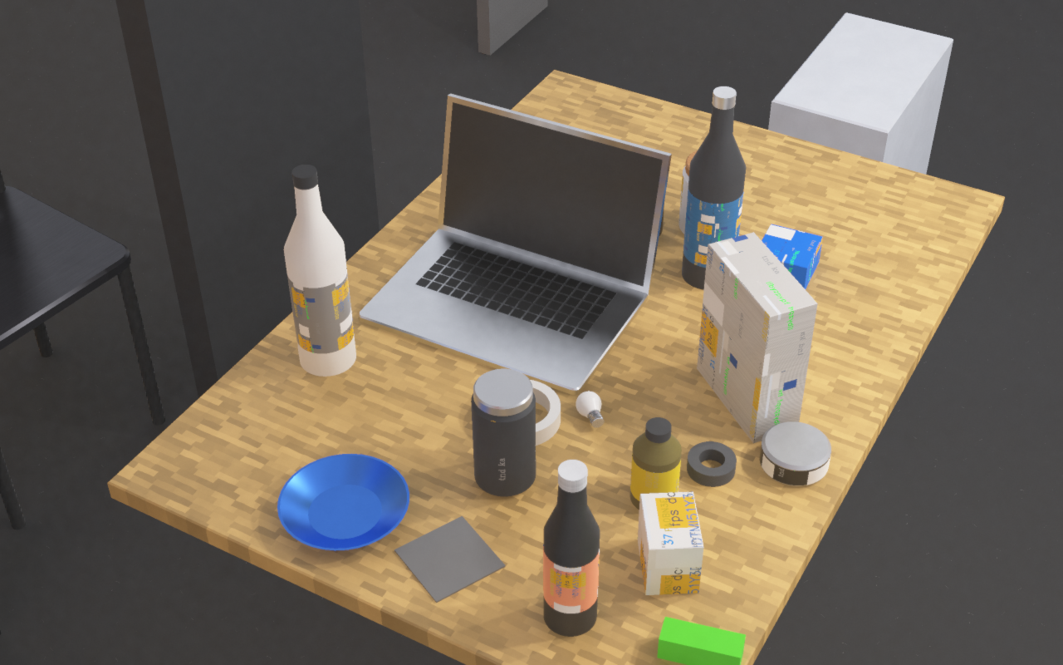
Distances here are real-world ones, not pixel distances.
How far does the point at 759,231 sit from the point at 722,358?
38.2 cm

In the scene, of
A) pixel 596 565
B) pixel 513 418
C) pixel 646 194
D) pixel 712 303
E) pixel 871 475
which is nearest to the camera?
pixel 596 565

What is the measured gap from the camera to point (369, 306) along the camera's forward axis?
2.034m

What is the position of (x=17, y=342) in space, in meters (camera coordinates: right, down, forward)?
(-1.202, 0.024, 3.418)

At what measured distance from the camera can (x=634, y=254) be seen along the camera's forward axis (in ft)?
6.678

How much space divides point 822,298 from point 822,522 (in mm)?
427

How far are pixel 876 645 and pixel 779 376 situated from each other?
45.36 inches

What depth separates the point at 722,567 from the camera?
1.686 meters

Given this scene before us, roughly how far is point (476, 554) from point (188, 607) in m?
1.297

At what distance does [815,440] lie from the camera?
1.794 meters

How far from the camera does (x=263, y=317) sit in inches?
121.55

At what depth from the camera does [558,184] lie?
2047mm

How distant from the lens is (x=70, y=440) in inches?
124.80

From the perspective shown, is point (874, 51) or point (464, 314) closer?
point (464, 314)

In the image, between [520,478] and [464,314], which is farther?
[464,314]

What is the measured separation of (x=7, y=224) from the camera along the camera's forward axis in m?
2.997

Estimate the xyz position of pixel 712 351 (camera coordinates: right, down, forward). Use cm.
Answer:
(23.3, 2.4, 188.6)
